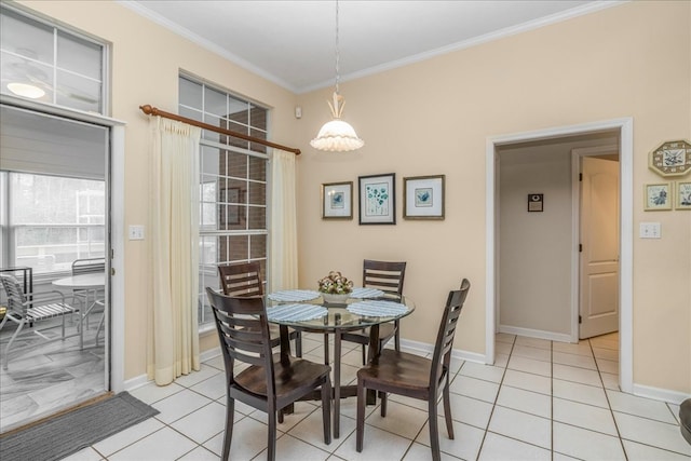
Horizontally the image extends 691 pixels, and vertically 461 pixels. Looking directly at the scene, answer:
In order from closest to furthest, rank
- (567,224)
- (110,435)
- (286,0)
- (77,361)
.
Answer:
1. (110,435)
2. (286,0)
3. (77,361)
4. (567,224)

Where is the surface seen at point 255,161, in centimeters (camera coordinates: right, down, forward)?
(-105, -81, 384)

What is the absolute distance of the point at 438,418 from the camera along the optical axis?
2.24 m

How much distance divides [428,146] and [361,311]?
201 centimetres

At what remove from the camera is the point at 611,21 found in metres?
2.60

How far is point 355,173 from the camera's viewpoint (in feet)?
12.7

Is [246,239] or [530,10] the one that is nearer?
[530,10]

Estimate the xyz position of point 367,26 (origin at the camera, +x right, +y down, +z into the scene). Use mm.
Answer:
(198, -1821, 2934)

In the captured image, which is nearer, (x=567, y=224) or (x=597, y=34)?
(x=597, y=34)

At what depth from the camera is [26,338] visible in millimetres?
3615

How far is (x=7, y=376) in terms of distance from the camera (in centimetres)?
280

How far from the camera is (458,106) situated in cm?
325

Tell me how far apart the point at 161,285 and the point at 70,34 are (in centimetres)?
195

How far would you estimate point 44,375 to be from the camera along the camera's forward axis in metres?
2.83

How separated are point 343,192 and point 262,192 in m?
0.98

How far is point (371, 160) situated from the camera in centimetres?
375

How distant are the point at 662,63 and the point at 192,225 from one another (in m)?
3.95

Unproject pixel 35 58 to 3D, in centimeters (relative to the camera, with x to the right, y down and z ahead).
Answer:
(-210, -116, 223)

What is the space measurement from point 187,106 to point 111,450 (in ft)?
9.12

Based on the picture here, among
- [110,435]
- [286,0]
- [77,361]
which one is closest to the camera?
[110,435]

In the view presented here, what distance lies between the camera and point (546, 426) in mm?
2121

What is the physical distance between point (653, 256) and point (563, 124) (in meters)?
1.23

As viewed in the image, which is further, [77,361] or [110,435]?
[77,361]
